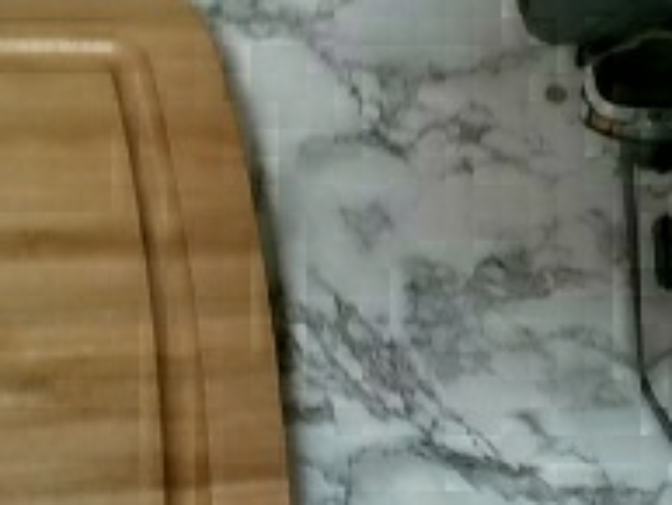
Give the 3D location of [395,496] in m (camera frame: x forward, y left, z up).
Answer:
(0.250, -0.014, -0.057)

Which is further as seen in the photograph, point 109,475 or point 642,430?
point 642,430

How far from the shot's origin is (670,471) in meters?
0.255

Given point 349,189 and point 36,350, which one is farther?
point 349,189

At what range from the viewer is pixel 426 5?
11.49 inches

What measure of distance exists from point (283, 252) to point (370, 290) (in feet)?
0.077

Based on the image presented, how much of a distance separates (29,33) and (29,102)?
18 mm

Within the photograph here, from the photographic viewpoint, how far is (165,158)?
256 millimetres

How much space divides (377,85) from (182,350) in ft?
0.293

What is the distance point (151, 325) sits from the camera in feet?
0.795

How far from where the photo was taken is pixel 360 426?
0.255 meters

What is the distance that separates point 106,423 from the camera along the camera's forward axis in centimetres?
23.5

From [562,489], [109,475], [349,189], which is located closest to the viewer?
[109,475]

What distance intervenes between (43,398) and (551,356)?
0.118 meters

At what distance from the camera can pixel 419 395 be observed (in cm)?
25.8

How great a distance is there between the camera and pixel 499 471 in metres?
0.253

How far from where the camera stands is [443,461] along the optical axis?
253mm

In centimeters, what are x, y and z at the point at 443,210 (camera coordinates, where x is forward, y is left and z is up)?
(27.4, -2.8, 1.1)

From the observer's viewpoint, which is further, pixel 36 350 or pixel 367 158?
pixel 367 158

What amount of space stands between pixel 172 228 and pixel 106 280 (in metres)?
0.019

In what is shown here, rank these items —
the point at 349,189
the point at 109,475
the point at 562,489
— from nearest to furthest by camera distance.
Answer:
the point at 109,475
the point at 562,489
the point at 349,189

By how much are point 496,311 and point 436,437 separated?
3.5 cm

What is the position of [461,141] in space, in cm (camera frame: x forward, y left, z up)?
(28.0, -3.3, 2.9)
